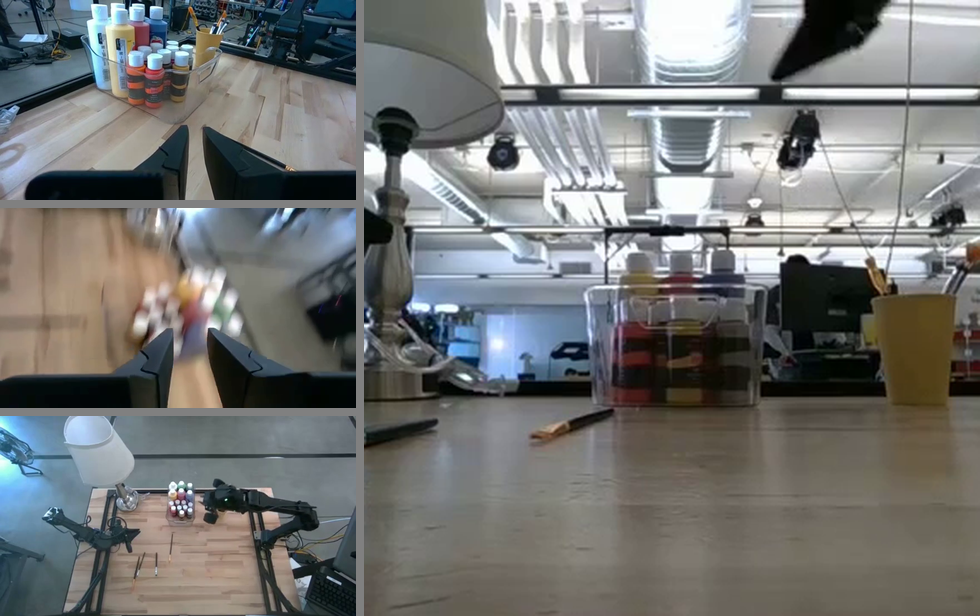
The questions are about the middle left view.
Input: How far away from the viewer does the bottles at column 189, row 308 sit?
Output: 33.8 cm
